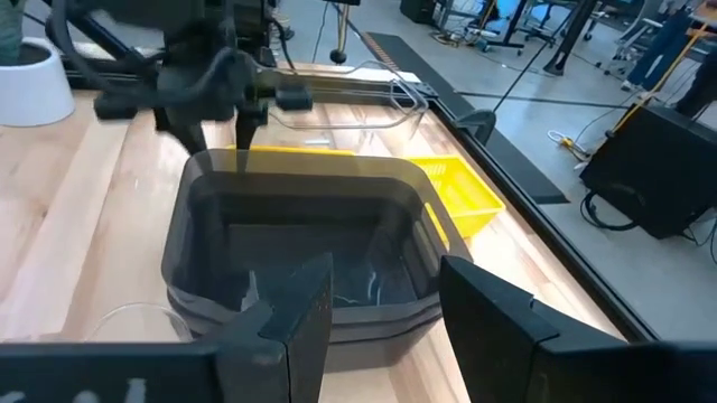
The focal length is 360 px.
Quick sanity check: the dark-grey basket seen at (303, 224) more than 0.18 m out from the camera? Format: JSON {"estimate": true}
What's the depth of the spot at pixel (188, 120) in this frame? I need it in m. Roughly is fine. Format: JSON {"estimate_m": 0.28}
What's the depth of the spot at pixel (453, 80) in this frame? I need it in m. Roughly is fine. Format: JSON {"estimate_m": 3.31}
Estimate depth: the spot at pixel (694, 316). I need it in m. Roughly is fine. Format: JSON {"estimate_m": 1.64}
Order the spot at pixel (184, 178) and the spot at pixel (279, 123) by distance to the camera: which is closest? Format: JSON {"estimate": "spot at pixel (184, 178)"}
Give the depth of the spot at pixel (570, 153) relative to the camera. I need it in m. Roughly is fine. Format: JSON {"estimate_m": 2.67}
